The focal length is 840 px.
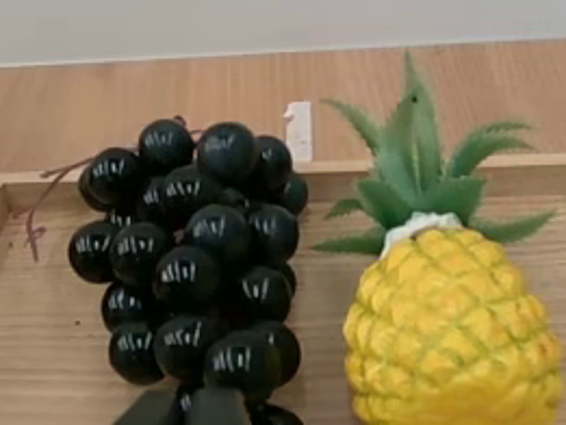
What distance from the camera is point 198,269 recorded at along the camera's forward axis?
9.78 inches

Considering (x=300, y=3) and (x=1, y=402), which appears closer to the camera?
(x=1, y=402)

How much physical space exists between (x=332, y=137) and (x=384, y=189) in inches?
5.60

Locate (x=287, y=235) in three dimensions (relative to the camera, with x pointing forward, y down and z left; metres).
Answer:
(0.277, 0.007, -0.001)

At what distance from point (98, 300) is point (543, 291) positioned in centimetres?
16.2

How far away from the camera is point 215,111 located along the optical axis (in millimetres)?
436

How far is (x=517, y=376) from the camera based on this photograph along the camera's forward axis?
0.680ft

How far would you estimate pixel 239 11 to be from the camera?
1.544 feet

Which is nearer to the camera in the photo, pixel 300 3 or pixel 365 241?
pixel 365 241

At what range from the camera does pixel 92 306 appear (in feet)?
1.018

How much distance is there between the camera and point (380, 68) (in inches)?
18.14

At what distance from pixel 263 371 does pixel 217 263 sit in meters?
0.043

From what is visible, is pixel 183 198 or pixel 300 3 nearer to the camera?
pixel 183 198

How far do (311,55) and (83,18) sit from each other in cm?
13.1

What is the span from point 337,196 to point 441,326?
14.0cm

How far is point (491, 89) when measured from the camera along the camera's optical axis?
43.3 centimetres

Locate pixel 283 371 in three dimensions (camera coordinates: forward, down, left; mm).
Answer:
(244, 46, 0)

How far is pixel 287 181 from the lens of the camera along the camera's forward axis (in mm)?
320

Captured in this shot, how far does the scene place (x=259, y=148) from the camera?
0.969 ft

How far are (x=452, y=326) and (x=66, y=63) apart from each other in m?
0.347

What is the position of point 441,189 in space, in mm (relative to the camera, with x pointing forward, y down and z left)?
(265, -7, -50)
